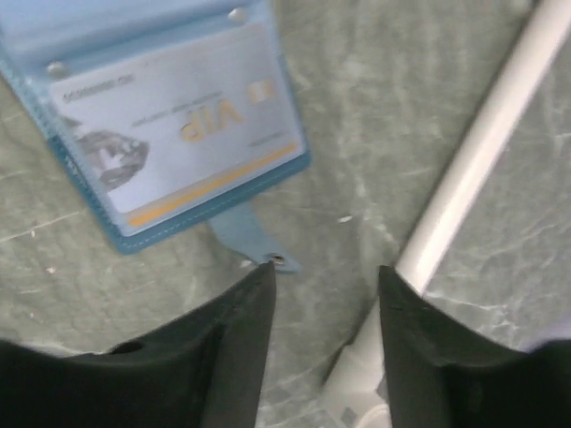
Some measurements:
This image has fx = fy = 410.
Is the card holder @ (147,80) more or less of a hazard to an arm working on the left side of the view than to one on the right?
more
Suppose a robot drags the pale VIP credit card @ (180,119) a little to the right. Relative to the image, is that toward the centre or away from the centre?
toward the centre
